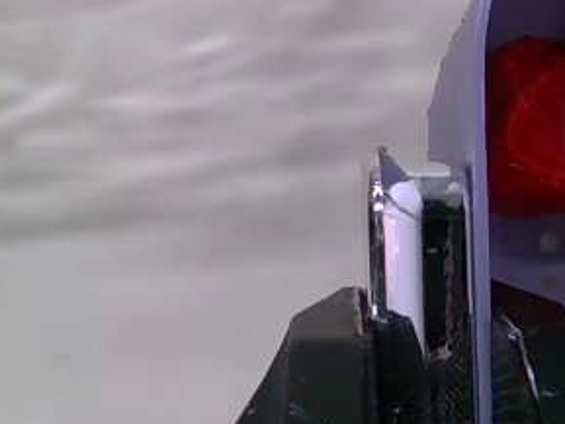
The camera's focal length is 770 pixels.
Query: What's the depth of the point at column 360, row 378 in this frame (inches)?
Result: 2.8 in
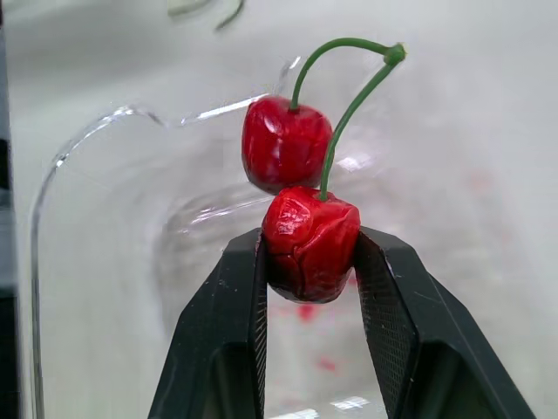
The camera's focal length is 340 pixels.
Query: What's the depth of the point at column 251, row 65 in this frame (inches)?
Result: 8.1 in
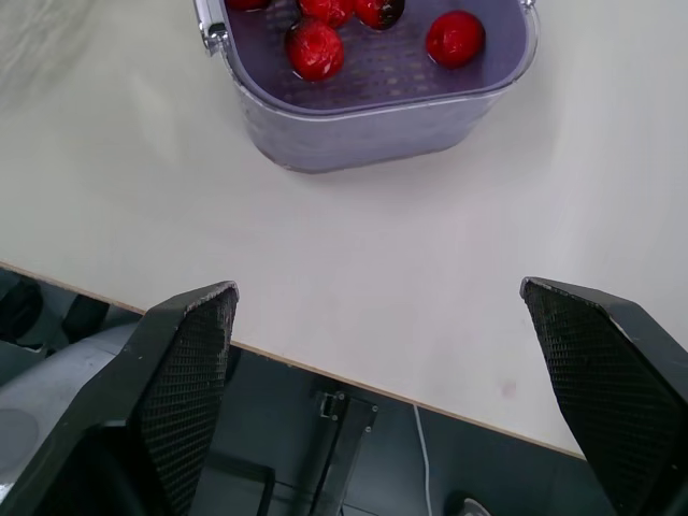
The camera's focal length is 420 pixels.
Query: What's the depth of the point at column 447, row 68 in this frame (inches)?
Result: 9.8 in
